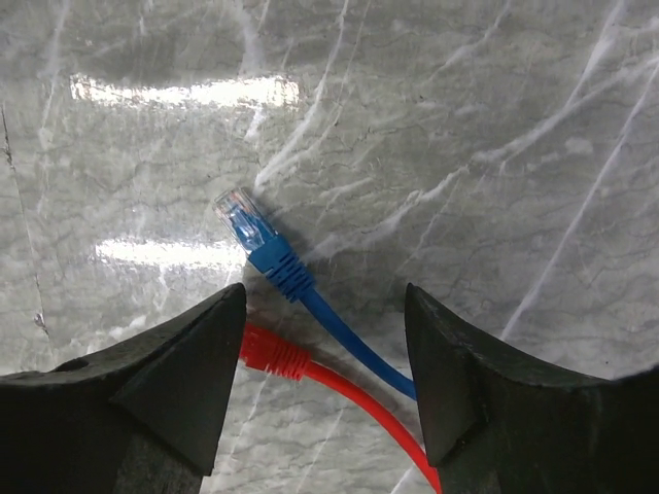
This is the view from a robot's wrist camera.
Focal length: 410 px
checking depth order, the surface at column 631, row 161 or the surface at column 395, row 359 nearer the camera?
The closer one is the surface at column 631, row 161.
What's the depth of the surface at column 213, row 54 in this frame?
About 13.0 cm.
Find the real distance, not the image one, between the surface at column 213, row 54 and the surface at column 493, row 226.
Around 11.0 cm.
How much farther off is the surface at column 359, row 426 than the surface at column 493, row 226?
My estimate is 2.9 cm.
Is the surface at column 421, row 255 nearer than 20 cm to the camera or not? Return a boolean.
True
